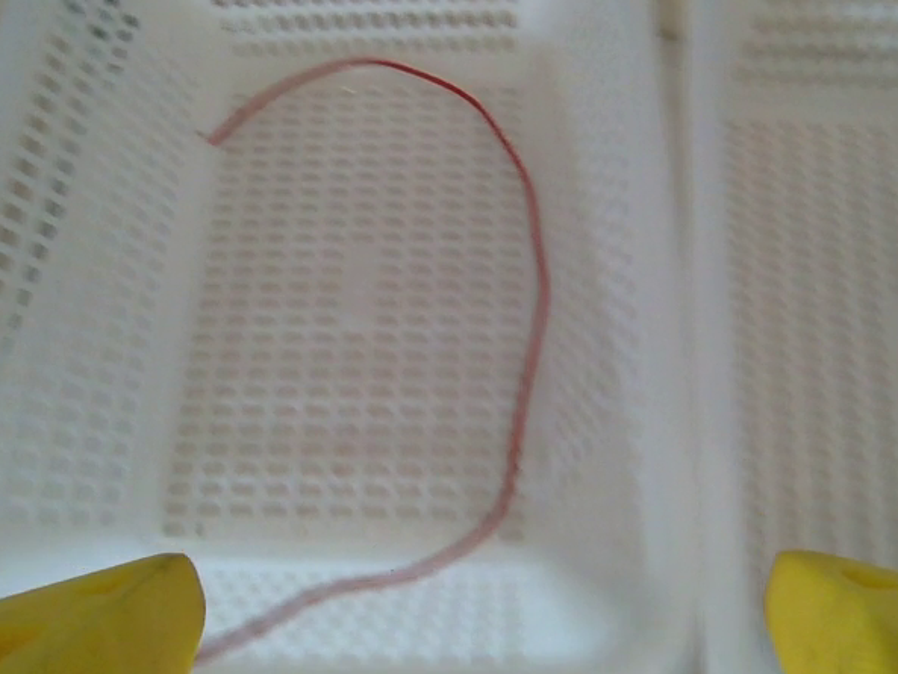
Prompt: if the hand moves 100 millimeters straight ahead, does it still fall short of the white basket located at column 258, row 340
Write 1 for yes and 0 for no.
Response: 1

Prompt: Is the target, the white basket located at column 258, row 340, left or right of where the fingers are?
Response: left

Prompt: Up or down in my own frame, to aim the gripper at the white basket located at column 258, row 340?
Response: down

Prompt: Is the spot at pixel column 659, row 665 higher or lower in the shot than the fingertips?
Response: lower

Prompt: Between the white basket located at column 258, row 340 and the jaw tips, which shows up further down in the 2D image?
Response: the jaw tips

